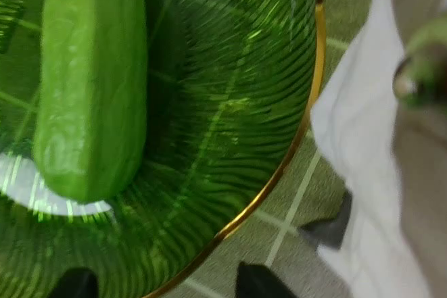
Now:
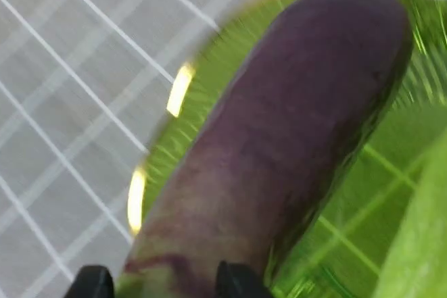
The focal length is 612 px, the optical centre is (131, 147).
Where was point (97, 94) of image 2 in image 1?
out of view
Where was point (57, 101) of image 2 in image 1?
out of view
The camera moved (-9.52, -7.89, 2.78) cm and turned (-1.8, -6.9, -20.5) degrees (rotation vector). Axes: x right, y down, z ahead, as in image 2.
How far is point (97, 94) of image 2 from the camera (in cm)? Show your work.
Match in image 1: out of view, so can't triangulate
Depth: about 34.6 cm
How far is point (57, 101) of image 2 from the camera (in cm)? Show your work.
Match in image 1: out of view, so can't triangulate
Depth: about 35.5 cm
